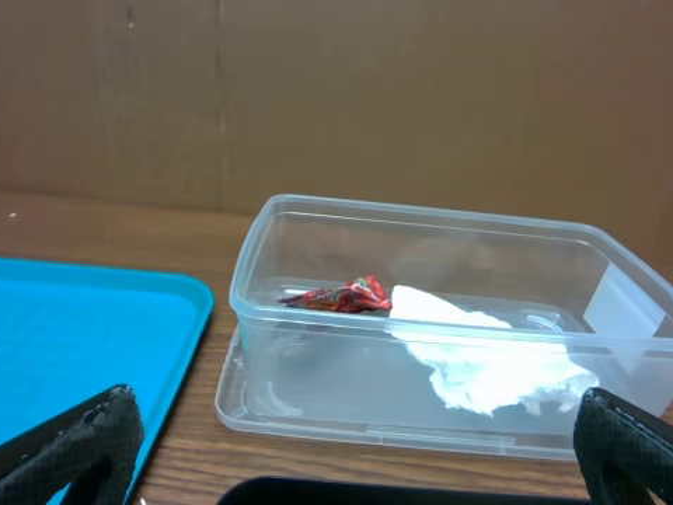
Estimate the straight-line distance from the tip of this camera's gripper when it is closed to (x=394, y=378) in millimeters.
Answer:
214

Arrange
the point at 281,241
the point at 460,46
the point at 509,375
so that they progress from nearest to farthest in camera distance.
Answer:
1. the point at 509,375
2. the point at 281,241
3. the point at 460,46

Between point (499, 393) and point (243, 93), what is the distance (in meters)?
0.45

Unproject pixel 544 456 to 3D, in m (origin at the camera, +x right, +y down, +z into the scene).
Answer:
(0.148, 0.144, 0.314)

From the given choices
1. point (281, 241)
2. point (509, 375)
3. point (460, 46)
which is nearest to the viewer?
point (509, 375)

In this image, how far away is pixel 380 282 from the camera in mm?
478

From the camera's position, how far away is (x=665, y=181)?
0.58 meters

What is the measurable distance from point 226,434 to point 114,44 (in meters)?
0.48

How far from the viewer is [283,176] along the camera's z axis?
0.61 m

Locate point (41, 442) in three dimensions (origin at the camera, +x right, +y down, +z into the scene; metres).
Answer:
(-0.046, 0.030, 0.072)

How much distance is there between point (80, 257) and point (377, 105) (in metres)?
0.38

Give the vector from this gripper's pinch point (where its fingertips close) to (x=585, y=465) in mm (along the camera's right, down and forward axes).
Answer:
(49, 11, 0)

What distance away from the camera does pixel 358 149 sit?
1.942 ft

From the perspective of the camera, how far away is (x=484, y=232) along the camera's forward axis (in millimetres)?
432

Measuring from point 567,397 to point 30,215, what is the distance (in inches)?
24.65

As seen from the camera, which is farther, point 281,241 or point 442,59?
point 442,59

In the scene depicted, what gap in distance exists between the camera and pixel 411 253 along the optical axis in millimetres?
451

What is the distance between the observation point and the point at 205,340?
397mm

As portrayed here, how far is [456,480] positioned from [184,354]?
0.738 ft

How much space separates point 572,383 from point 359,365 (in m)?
0.15

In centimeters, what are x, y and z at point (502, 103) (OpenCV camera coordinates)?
(20.7, -18.6, 55.4)

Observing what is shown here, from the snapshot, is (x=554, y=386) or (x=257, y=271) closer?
(x=554, y=386)

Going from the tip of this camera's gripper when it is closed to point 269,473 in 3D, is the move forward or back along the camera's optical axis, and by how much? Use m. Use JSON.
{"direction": "forward", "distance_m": 0.195}

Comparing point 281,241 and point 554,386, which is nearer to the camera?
point 554,386

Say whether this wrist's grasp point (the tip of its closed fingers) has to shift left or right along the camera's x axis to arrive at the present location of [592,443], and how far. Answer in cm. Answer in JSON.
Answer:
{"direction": "right", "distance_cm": 4.9}

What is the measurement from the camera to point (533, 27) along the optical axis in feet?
1.68

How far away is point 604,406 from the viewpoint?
8.6 cm
